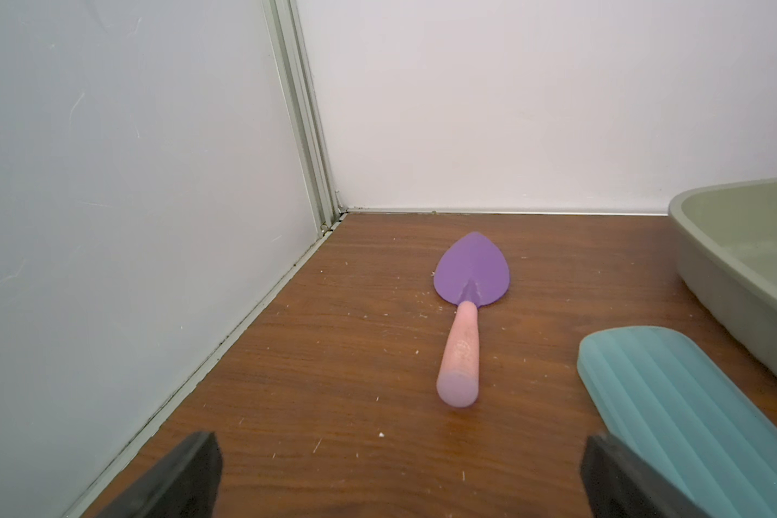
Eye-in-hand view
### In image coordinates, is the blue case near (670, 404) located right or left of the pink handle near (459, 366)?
Right.

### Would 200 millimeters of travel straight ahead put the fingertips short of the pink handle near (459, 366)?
No.

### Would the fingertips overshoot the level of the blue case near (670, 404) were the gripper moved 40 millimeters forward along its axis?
No.

